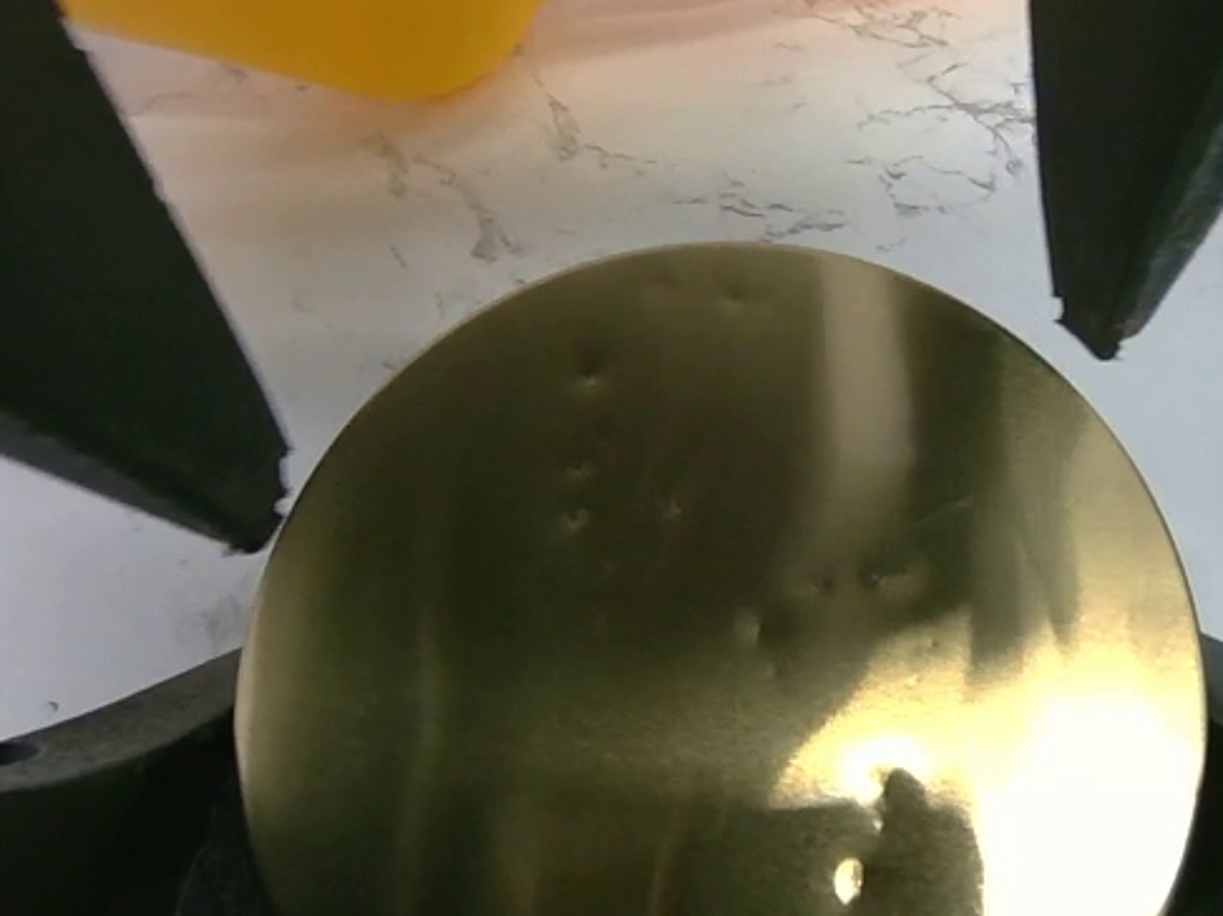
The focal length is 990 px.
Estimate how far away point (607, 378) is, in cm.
9.3
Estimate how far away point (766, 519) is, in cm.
8.5
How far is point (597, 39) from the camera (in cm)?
20.2
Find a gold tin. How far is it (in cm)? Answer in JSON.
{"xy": [720, 597], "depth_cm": 8.2}
